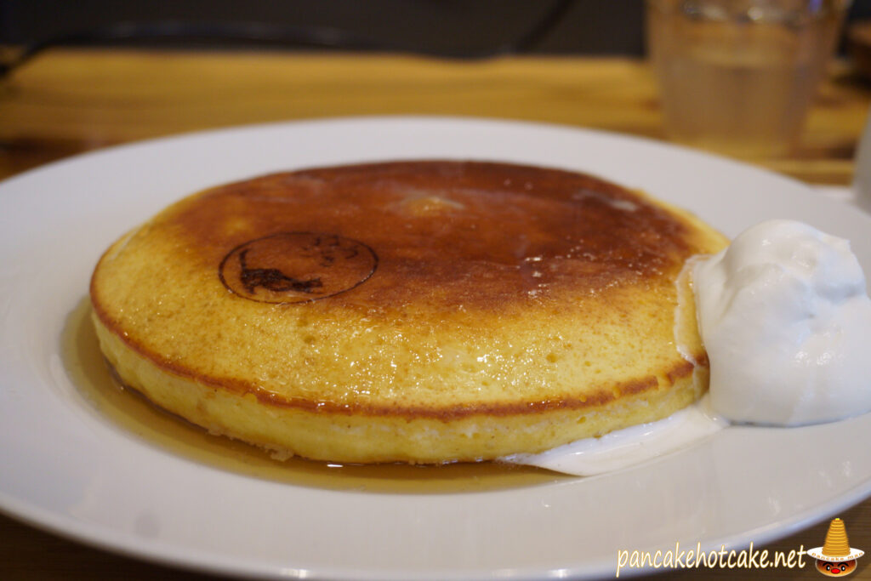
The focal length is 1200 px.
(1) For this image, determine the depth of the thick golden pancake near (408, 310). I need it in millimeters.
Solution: I'd say 296 mm.
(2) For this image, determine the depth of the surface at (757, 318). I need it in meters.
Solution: Roughly 0.285 m from the viewpoint.
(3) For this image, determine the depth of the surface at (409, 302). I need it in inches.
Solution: I'd say 11.7 in.
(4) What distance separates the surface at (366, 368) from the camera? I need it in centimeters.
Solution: 28.5 cm, roughly.
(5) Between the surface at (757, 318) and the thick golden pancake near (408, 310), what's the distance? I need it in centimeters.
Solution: Just about 8.4 cm.
